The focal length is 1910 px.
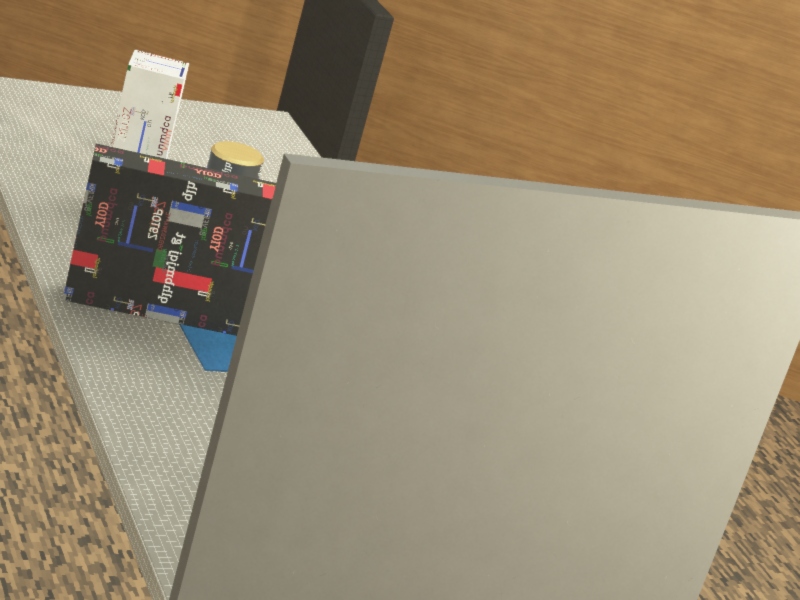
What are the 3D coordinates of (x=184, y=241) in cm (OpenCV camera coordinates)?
(-26.0, -7.0, 230.3)

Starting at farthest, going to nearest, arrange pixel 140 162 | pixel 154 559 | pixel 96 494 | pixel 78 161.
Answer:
pixel 96 494 > pixel 78 161 > pixel 140 162 > pixel 154 559

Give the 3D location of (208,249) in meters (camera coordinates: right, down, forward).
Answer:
(-0.231, -0.061, 2.310)

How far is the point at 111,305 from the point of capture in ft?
7.654

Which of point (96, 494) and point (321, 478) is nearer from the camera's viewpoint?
point (321, 478)

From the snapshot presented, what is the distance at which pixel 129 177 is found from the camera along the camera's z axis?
2262mm

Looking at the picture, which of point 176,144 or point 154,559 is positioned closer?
point 154,559

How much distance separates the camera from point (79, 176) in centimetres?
268.6

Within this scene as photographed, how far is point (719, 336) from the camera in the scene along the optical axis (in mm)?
1843

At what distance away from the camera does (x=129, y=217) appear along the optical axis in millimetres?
2284

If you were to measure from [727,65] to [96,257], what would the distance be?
2.744 meters

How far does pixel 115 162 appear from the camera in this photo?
226.1cm

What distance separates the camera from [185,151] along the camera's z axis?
9.439 feet

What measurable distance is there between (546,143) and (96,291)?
271.4cm

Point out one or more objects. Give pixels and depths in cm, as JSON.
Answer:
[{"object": "box", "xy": [167, 240], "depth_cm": 230.1}]

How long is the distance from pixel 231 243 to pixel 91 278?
0.175 meters

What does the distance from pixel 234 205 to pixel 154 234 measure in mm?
103

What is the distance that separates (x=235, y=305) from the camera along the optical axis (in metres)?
2.345
